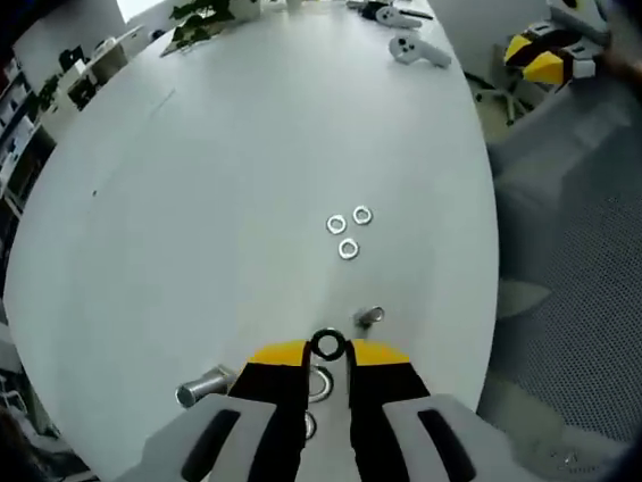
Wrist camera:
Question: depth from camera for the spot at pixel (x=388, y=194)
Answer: The camera is 9.5 in from the spot at pixel (x=388, y=194).

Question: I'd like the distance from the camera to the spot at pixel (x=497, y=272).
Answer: 8.1 in or so.

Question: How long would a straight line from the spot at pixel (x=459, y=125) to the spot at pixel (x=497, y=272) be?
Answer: Straight line: 8.6 in.

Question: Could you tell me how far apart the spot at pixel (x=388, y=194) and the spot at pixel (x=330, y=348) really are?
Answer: Best guess: 6.3 in.

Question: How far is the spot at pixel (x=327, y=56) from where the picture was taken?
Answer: Close to 14.2 in.

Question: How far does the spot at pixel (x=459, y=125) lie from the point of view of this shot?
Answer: It's 11.1 in away.

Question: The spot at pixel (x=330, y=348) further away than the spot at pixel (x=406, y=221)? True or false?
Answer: false

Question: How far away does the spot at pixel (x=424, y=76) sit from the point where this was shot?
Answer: Estimated at 13.1 in.

